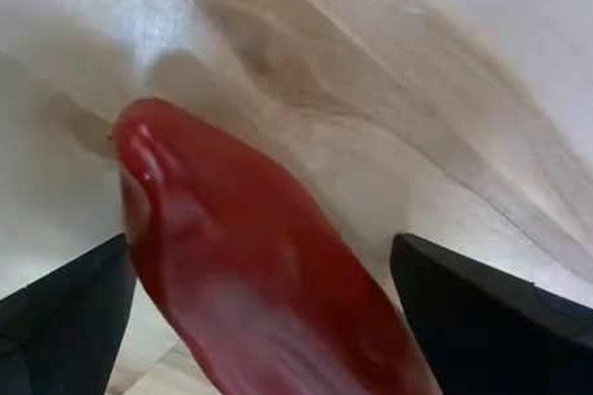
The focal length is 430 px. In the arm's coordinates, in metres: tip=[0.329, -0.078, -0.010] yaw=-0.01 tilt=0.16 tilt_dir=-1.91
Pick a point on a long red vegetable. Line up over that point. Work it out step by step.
Long red vegetable: at (273, 304)
Going straight down, the gripper lands at: (275, 256)
Offset right in the image: about -0.001 m
Offset up in the image: about -0.001 m
Image right, in the arm's axes = (cos(yaw), sin(yaw)) = (cos(-0.01), sin(-0.01)) = (1.000, -0.010)
Image up, in the arm's axes = (-sin(yaw), cos(yaw)) = (0.010, 1.000)
Move = offset right * image right + offset up * image up = -0.001 * (1.000, -0.010) + (-0.001) * (0.010, 1.000) = (-0.001, -0.001) m
Target = tip + move = (0.329, -0.078) + (-0.001, -0.001) = (0.328, -0.079) m
Length of the move = sqrt((-0.001)^2 + (-0.001)^2) = 0.001 m
Lined up to begin with (within 0.02 m)? 0.001 < 0.02, so yes
